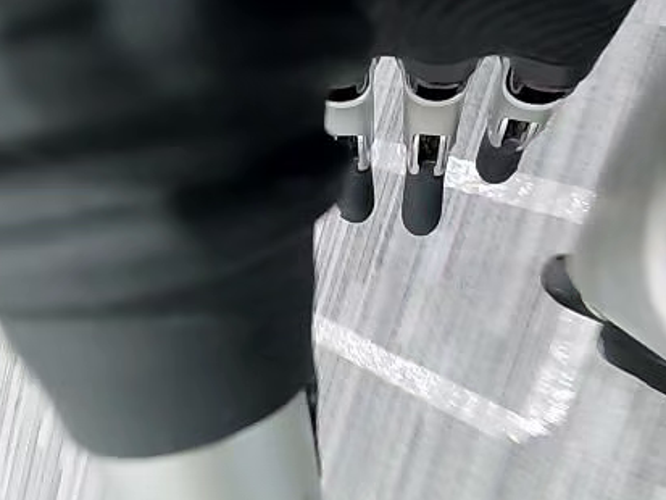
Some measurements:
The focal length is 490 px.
Judge whether point <497, 342> lies more than 100 centimetres away from the camera.
nope
Of the two, point <424, 113> and point <570, 350>, which one is farther back?
point <570, 350>
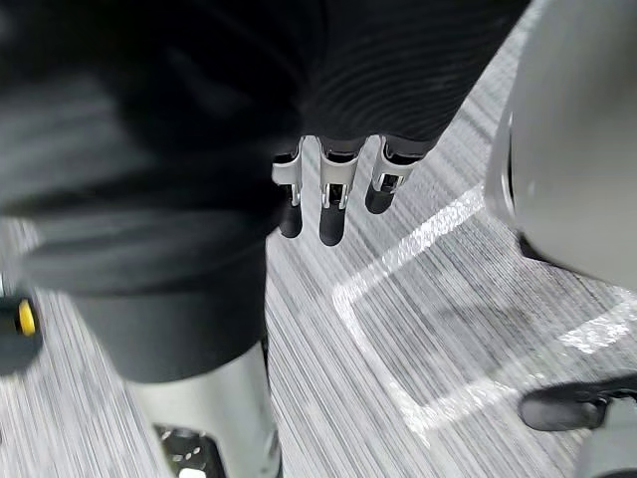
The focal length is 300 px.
Judge whether point <607, 16> lies more than 6 centimetres away from the camera.
yep
Of the two, point <174, 53> and point <284, 177>, which one is farther back?
point <284, 177>
